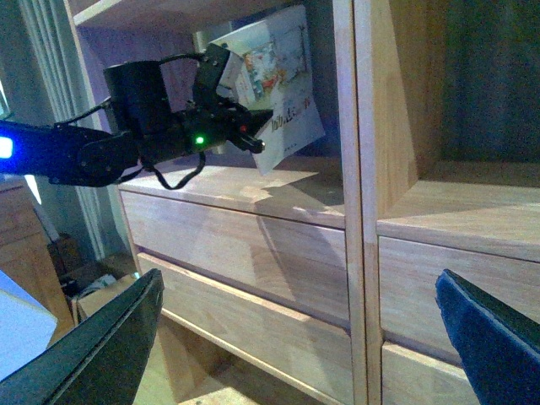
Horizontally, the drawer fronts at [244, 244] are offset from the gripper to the left.
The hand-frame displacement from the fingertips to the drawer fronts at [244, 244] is 0.050 m to the left, 0.252 m down and 0.359 m forward.
